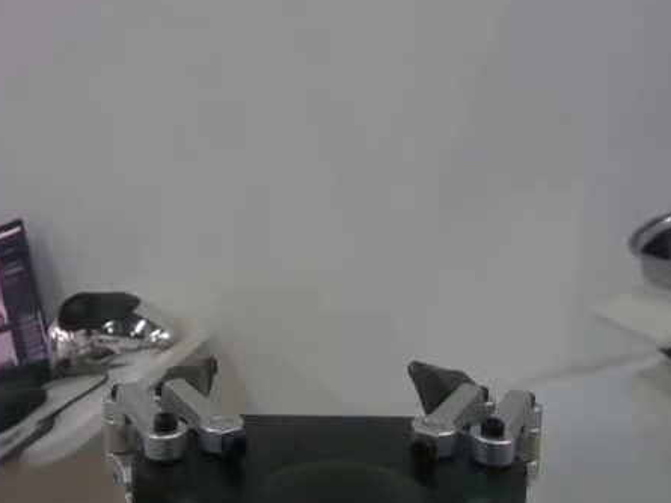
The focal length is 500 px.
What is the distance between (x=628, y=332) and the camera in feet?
1.08

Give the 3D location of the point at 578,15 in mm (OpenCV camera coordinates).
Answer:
(300, -293, 634)

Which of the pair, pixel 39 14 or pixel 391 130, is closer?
pixel 391 130

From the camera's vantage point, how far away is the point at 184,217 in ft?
2.46

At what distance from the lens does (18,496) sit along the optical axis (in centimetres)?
86.6

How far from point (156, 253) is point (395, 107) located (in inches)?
16.72

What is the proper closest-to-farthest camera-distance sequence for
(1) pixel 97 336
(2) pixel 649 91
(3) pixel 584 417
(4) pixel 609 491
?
(4) pixel 609 491 < (3) pixel 584 417 < (2) pixel 649 91 < (1) pixel 97 336

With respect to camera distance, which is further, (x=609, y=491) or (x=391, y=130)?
(x=391, y=130)

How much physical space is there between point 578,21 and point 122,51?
635 millimetres

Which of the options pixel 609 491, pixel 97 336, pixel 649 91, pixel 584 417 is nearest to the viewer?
pixel 609 491

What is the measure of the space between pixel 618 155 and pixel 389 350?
1.280 feet

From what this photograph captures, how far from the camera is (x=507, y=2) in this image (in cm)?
64.5

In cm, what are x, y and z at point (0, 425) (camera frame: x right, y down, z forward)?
(-37.3, 19.4, 52.1)

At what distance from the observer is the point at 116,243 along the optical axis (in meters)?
0.78

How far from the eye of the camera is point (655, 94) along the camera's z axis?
0.63m

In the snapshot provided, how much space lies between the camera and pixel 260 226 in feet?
2.40

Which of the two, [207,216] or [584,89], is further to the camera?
[207,216]

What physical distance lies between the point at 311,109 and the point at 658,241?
0.45 m

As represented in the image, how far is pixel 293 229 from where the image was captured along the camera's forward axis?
2.379 ft

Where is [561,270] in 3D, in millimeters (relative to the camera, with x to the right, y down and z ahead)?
(296, 25, 676)

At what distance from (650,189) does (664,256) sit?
0.905 ft

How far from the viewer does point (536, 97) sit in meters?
0.65

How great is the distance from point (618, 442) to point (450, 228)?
30.9cm
